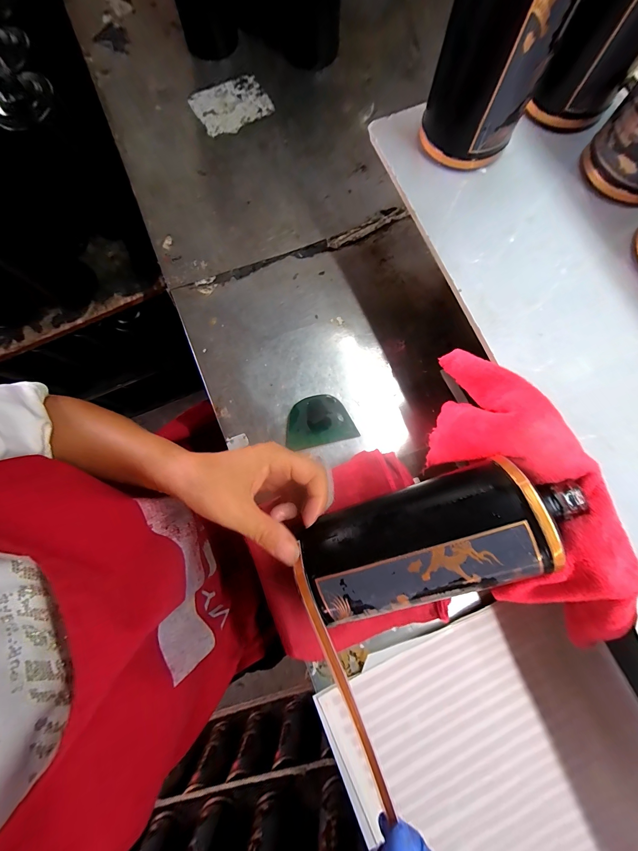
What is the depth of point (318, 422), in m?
0.345
